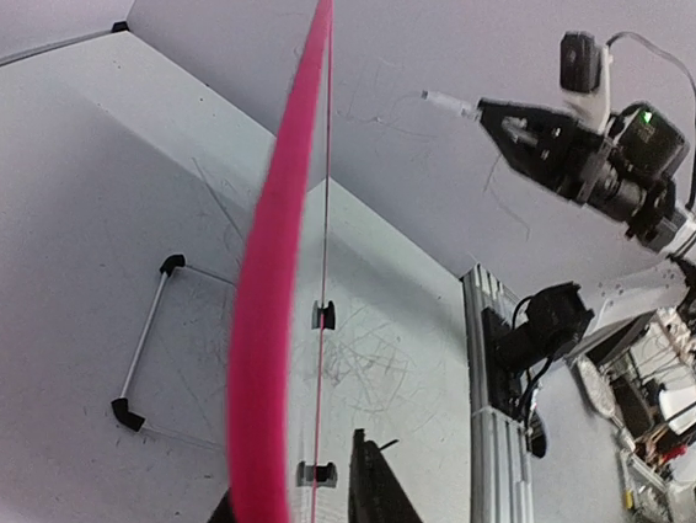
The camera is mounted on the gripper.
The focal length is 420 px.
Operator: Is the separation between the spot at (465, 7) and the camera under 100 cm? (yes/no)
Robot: Yes.
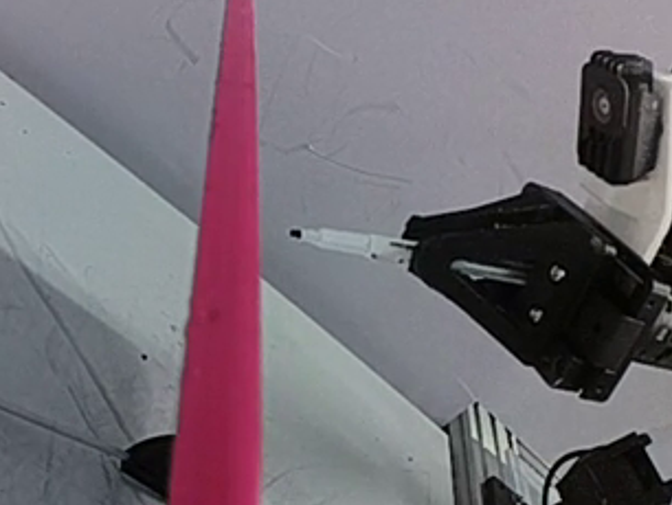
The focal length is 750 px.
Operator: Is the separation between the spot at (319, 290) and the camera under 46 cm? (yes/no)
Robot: No.
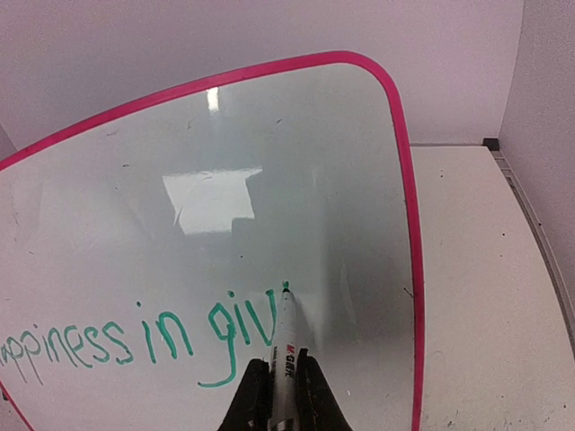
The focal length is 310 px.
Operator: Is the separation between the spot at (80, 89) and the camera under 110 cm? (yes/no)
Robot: Yes.
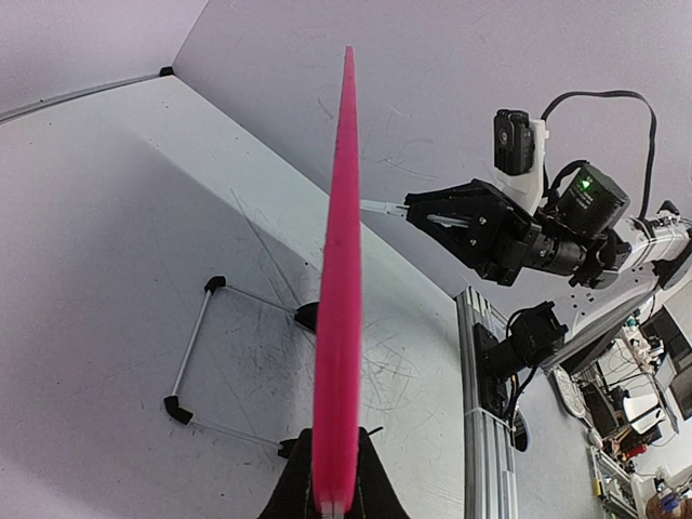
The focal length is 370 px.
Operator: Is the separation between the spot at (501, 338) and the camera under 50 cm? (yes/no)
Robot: No.
